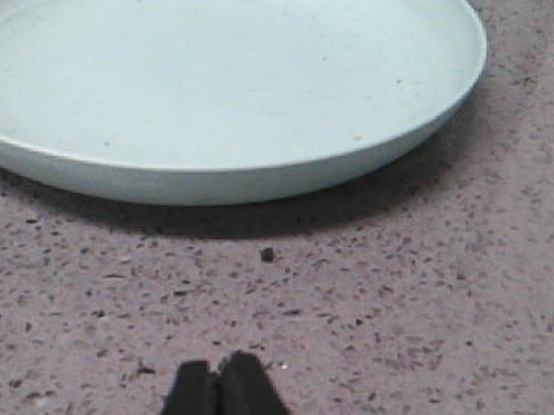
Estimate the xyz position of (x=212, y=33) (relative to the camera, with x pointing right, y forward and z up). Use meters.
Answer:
(-0.026, 0.302, 0.070)

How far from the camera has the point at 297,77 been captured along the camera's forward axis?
0.914 ft

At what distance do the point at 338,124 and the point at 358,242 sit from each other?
0.188ft

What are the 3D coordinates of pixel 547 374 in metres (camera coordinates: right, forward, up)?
(0.062, 0.181, -0.039)

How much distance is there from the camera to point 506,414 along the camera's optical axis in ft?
0.561

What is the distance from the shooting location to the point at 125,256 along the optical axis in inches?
7.86

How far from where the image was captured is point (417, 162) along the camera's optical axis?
0.246 m

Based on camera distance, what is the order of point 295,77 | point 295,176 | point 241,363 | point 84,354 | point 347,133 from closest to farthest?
point 241,363 < point 84,354 < point 295,176 < point 347,133 < point 295,77

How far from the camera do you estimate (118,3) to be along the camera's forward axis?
1.038ft

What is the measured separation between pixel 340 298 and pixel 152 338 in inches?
1.94

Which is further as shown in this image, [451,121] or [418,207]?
[451,121]

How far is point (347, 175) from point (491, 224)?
47mm

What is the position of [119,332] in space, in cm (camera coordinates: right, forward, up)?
(-3.8, 17.9, -3.0)

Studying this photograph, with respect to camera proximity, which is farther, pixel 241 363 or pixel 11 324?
pixel 11 324

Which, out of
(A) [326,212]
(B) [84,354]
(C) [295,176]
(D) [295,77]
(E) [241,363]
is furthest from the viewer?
(D) [295,77]

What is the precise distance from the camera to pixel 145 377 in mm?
169

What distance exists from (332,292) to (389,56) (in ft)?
0.426

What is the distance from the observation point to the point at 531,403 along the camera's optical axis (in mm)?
174

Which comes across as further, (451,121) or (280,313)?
(451,121)

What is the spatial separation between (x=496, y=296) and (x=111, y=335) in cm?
9.9

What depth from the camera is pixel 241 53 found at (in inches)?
11.45

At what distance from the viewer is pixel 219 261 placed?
0.662 ft
